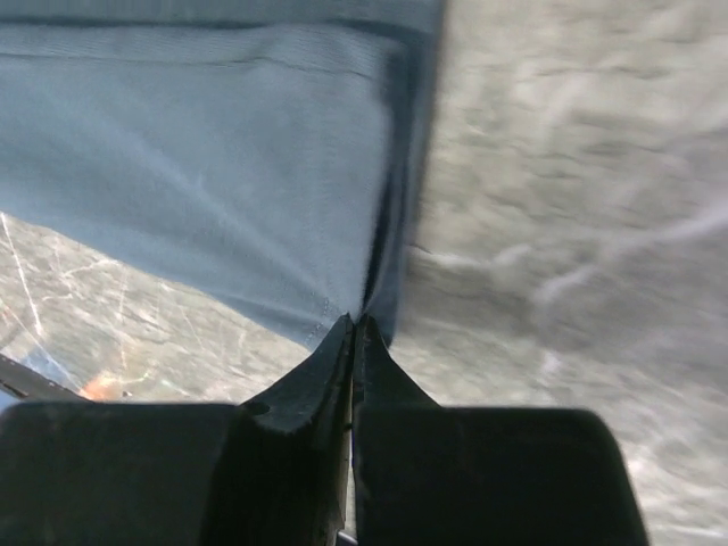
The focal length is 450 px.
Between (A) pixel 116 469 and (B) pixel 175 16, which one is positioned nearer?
(A) pixel 116 469

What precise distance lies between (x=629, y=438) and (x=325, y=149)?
0.456ft

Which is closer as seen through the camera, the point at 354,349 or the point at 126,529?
the point at 126,529

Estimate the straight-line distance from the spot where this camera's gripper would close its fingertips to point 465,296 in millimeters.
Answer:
37

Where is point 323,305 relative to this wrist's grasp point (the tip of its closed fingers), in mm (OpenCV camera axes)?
(-13, -5, 19)

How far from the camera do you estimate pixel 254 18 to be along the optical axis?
10.8cm

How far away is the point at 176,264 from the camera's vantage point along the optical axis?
195 mm

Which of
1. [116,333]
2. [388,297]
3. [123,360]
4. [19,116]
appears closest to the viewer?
[388,297]

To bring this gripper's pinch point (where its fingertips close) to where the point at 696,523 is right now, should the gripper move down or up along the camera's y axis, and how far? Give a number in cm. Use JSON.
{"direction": "down", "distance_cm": 7.8}

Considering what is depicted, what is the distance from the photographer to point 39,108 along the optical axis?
164mm

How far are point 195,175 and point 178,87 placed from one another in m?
0.031

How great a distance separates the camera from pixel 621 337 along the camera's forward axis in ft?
0.413

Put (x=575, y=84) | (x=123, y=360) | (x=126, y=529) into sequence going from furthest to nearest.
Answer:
(x=123, y=360), (x=575, y=84), (x=126, y=529)

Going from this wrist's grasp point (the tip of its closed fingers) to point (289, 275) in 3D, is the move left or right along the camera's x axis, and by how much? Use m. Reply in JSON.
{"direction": "left", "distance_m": 0.026}

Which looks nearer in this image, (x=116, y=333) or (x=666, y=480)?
(x=666, y=480)

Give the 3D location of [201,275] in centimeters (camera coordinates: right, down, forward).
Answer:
(-7.4, 0.2, 19.3)

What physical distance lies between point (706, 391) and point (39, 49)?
230 mm

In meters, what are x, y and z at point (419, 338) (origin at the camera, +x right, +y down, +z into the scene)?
(0.017, 0.024, 0.162)

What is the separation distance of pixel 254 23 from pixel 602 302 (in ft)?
0.379

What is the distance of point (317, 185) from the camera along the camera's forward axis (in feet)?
0.436

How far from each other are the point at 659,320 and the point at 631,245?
0.026 meters

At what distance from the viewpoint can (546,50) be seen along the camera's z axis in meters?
0.088

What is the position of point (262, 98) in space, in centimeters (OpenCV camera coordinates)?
(-3.0, -4.7, 12.1)

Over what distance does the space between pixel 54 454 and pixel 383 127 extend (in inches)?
3.77

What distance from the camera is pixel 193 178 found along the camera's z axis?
154 millimetres

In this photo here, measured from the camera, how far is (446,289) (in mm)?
141

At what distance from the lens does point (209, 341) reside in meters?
0.233
